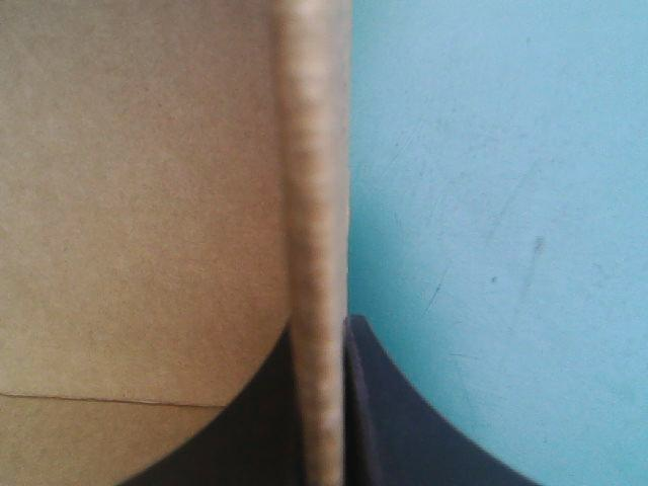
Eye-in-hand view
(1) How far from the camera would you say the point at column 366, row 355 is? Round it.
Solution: ~4in
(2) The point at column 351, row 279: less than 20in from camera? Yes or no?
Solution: yes
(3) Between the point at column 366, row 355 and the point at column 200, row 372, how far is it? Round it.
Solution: ~4in
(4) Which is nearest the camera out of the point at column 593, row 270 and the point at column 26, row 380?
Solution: the point at column 26, row 380
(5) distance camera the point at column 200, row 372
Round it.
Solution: ~7in
